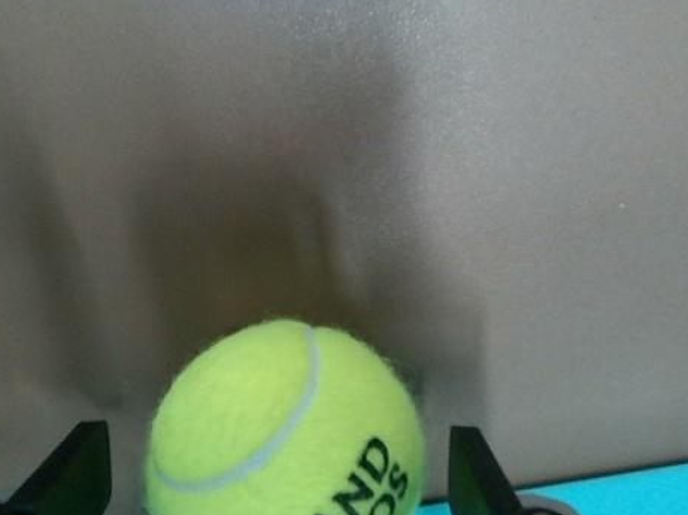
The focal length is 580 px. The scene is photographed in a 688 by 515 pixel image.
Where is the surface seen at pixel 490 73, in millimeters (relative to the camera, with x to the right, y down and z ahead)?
(38, -48, 150)

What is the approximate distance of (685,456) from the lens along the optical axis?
198mm

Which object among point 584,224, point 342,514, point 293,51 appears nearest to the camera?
point 342,514

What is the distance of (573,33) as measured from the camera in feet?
0.488

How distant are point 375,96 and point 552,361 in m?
0.098

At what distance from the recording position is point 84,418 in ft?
0.569

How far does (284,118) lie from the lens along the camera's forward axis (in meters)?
0.149

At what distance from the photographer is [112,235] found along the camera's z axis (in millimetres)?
156

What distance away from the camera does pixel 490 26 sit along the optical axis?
14.6cm

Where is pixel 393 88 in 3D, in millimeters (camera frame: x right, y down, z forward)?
(13, -44, 149)

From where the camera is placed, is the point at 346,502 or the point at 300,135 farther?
the point at 300,135

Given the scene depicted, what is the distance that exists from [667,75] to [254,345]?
0.425 feet

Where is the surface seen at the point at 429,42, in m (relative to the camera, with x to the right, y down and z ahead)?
(0.022, -0.055, 0.146)

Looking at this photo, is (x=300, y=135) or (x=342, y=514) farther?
(x=300, y=135)

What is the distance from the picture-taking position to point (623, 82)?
15.4cm

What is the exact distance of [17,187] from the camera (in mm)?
149

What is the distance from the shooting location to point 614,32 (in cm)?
15.0

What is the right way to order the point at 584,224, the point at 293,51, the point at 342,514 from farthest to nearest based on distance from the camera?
the point at 584,224
the point at 293,51
the point at 342,514

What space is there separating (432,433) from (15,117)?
0.151 m

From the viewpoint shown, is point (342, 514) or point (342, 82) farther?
point (342, 82)

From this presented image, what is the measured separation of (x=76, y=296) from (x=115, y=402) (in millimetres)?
35

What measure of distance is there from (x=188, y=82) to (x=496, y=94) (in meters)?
0.080

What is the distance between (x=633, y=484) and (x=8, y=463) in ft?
0.645
